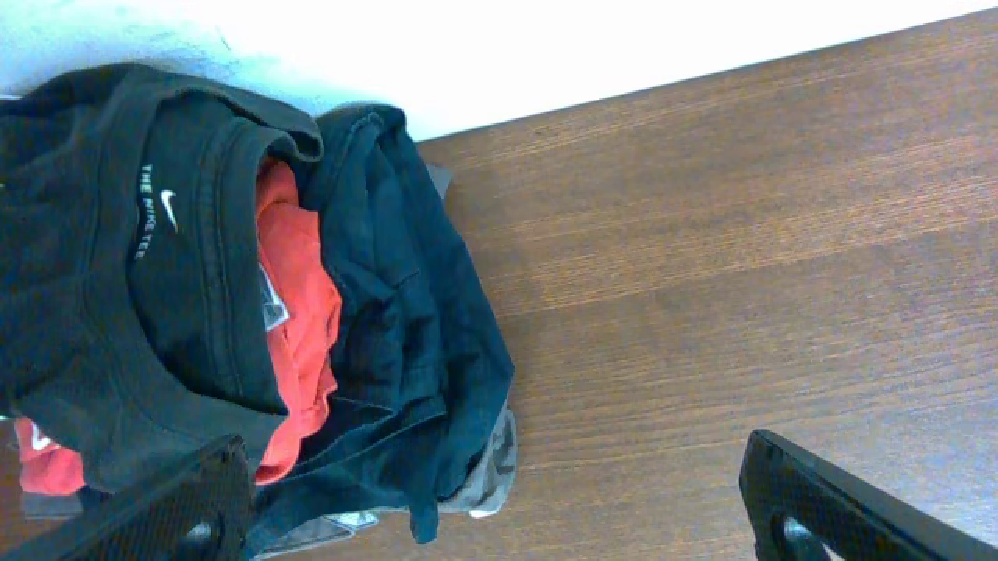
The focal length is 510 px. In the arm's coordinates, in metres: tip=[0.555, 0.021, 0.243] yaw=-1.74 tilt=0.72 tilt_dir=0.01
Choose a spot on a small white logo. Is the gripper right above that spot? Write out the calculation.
Small white logo: at (167, 194)
Going straight down, the gripper lands at: (555, 426)
Offset right in the image ≈ -0.163 m
Offset up in the image ≈ 0.102 m
Image right, in the arm's axes = (cos(yaw), sin(yaw)) = (cos(-1.74), sin(-1.74)) = (-0.168, -0.986)
Image up, in the arm's axes = (-sin(yaw), cos(yaw)) = (0.986, -0.168)
Move = offset right · image right + offset up · image up = -0.163 · (-0.168, -0.986) + 0.102 · (0.986, -0.168) = (0.128, 0.144) m
Goal = tip + move = (0.555, 0.021) + (0.128, 0.144) = (0.683, 0.165) m
Length of the move = √(0.128² + 0.144²) = 0.193 m
Lined up (within 0.02 m)? 0.193 ≥ 0.02, so no
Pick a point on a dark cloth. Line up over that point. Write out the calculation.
Dark cloth: at (136, 371)
Going straight down, the gripper lands at: (555, 426)
Offset right in the image ≈ -0.172 m
Offset up in the image ≈ 0.024 m
Image right, in the arm's axes = (cos(yaw), sin(yaw)) = (cos(-1.74), sin(-1.74)) = (-0.168, -0.986)
Image up, in the arm's axes = (-sin(yaw), cos(yaw)) = (0.986, -0.168)
Move = offset right · image right + offset up · image up = -0.172 · (-0.168, -0.986) + 0.024 · (0.986, -0.168) = (0.053, 0.166) m
Goal = tip + move = (0.555, 0.021) + (0.053, 0.166) = (0.608, 0.187) m
Length of the move = √(0.053² + 0.166²) = 0.174 m
Lined up to begin with (within 0.02 m)? 0.174 ≥ 0.02, so no
